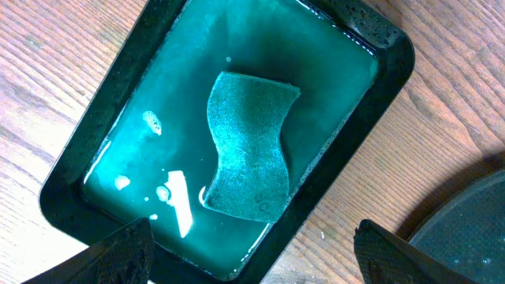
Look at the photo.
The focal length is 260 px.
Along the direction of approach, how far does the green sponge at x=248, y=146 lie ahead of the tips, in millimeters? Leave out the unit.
113
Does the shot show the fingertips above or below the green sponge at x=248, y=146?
below
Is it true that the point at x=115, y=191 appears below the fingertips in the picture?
no
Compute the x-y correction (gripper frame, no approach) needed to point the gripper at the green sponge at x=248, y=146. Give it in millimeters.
left 4, down 22
